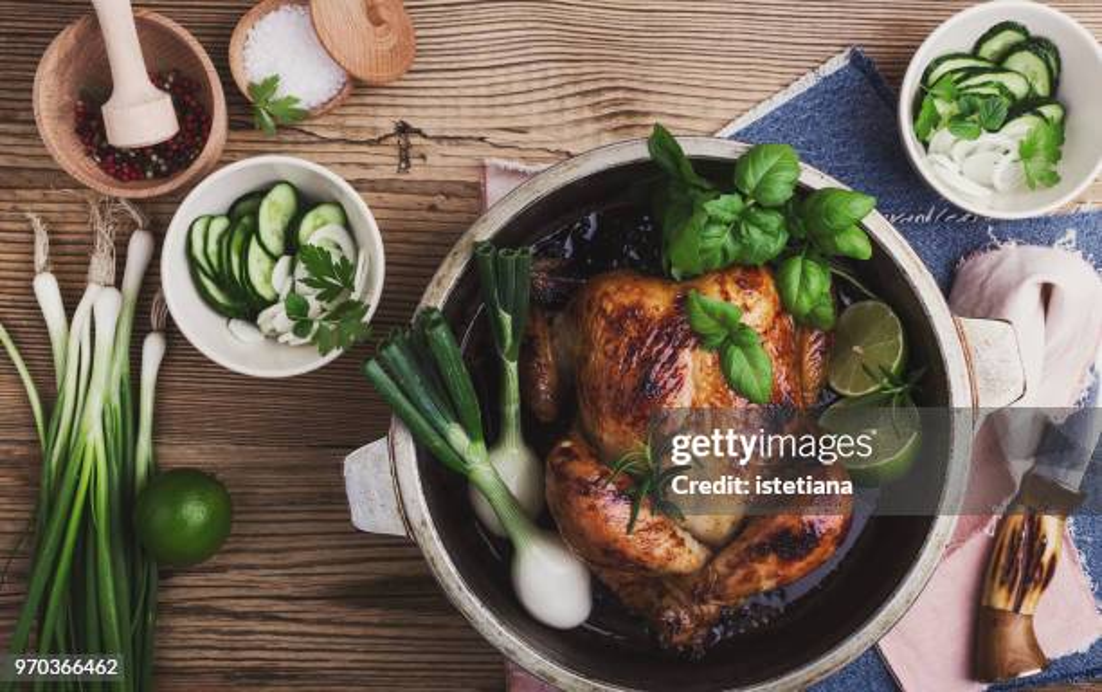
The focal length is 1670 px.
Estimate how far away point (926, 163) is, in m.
0.947
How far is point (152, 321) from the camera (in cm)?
98.3
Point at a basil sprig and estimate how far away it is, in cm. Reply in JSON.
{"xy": [758, 224], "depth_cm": 82.4}
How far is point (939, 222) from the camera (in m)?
0.976
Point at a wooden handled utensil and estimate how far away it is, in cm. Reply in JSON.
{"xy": [1032, 548], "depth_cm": 97.1}
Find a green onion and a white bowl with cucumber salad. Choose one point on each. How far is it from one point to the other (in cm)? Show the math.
Green onion: at (461, 449), depth ~ 88.0 cm
White bowl with cucumber salad: at (272, 265), depth ~ 94.3 cm
Offset in the image plane ~ 14.8 cm
Depth offset = 94.3 - 88.0 = 6.3 cm
Straight-line distance = sqrt(offset in the image plane**2 + depth offset**2) = sqrt(14.8**2 + 6.3**2) = 16.1 cm
